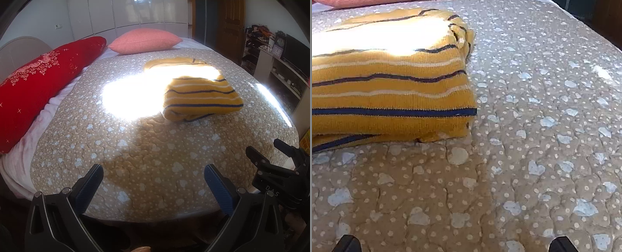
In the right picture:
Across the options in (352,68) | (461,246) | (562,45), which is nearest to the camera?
(461,246)

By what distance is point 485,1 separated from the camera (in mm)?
665

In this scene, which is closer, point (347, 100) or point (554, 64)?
point (347, 100)

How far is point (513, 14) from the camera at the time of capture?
561 mm

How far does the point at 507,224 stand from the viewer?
6.21 inches

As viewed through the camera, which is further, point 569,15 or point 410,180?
point 569,15

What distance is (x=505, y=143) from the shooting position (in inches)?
8.62

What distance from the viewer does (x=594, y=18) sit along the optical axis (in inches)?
111.25

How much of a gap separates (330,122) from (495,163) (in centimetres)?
12.6

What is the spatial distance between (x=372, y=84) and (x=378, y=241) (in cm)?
11.7

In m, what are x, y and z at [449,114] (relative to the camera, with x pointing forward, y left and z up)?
(0.187, 0.012, 0.008)

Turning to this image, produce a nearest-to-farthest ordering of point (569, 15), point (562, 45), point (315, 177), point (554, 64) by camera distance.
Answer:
point (315, 177), point (554, 64), point (562, 45), point (569, 15)

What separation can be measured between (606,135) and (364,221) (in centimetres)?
22.4

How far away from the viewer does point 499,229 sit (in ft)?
0.510

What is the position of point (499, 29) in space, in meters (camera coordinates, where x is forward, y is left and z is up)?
(0.467, -0.061, 0.179)

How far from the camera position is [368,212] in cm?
15.8

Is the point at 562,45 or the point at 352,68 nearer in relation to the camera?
the point at 352,68

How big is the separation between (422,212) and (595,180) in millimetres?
133

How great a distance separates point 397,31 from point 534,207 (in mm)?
214

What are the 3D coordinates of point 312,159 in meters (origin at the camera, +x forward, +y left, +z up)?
(0.191, 0.127, -0.024)

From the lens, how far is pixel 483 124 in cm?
23.6

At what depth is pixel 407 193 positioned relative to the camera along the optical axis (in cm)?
17.3

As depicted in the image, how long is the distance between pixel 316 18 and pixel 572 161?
66.9 centimetres
